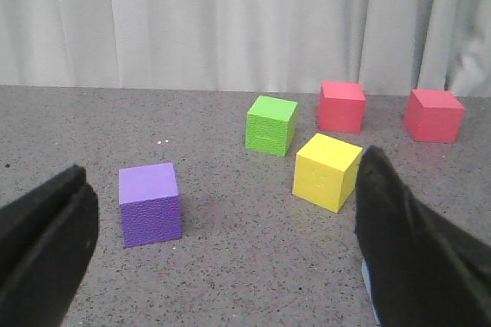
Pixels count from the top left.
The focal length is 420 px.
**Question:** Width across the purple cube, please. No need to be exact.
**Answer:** Something like 0.06 metres.

